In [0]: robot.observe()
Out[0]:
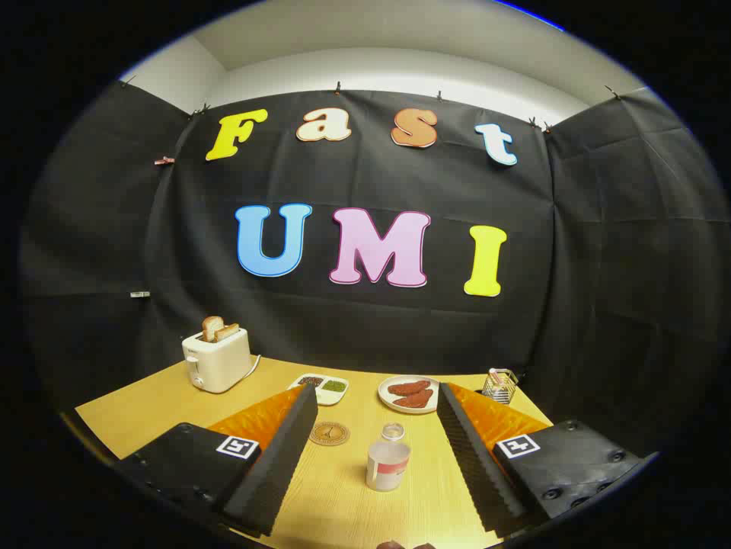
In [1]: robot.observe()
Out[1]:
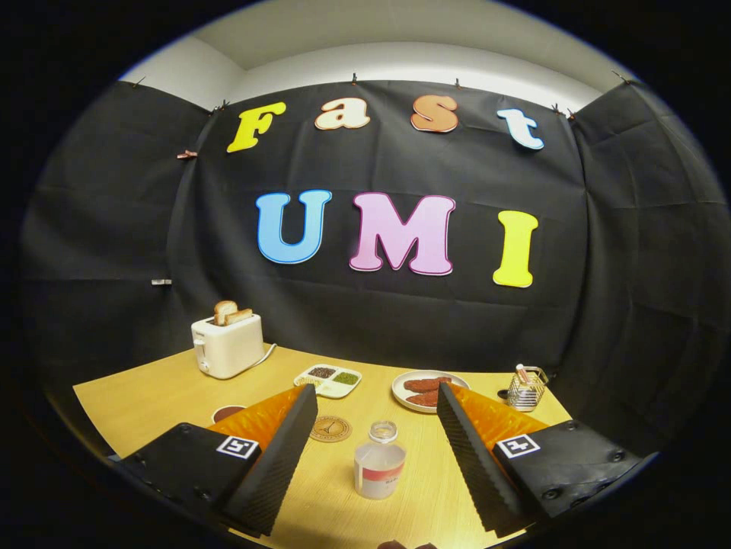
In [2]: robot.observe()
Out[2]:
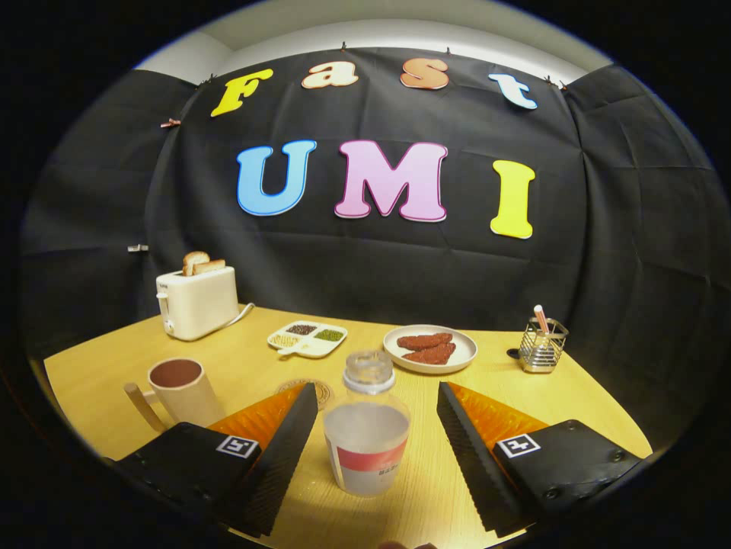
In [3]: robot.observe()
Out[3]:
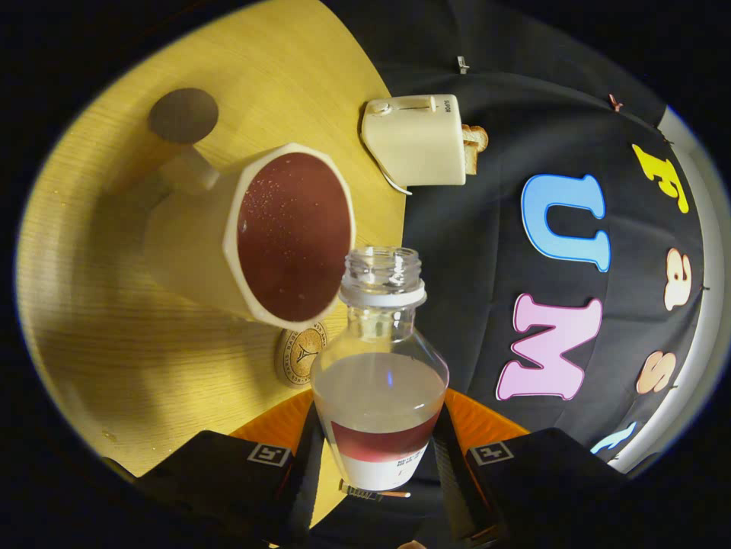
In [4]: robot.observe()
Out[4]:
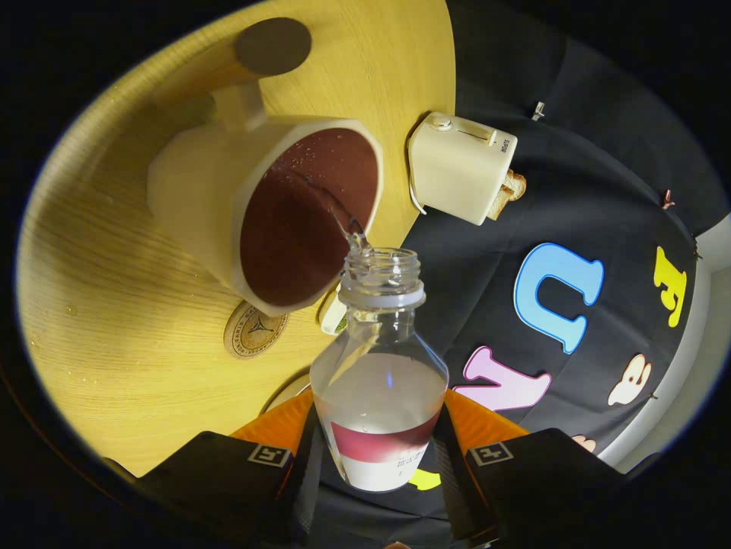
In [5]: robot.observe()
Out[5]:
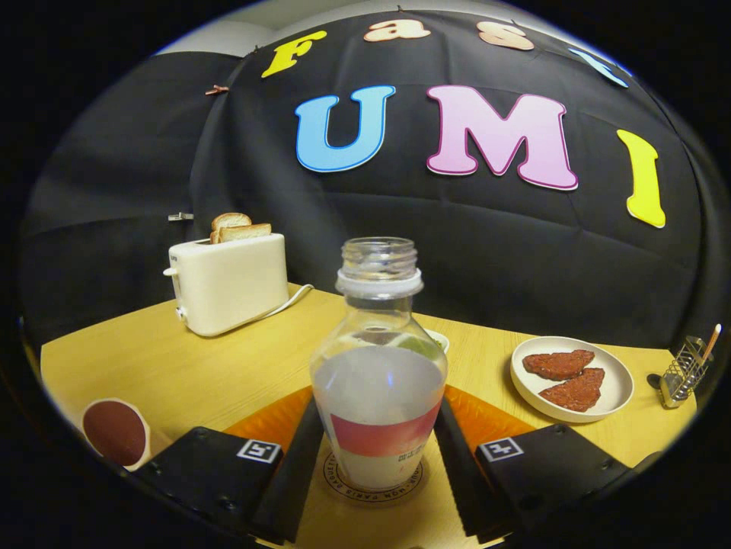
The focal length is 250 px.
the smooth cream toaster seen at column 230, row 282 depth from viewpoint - 36.8 centimetres
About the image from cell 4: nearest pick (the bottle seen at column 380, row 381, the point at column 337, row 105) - the bottle seen at column 380, row 381
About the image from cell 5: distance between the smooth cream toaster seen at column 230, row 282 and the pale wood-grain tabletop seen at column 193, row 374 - 18.2 centimetres
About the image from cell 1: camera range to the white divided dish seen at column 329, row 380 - 59.1 centimetres
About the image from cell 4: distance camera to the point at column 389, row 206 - 45.0 centimetres
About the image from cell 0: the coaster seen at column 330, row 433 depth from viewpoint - 42.3 centimetres
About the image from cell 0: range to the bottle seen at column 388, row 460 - 25.1 centimetres
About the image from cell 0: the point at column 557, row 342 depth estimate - 77.1 centimetres
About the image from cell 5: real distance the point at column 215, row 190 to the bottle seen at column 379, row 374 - 105.6 centimetres
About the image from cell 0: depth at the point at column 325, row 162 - 88.4 centimetres
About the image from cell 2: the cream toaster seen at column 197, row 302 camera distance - 48.2 centimetres
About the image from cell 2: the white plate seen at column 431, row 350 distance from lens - 46.2 centimetres
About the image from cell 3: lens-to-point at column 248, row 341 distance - 18.5 centimetres
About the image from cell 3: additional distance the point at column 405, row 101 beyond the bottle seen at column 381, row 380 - 21.5 centimetres
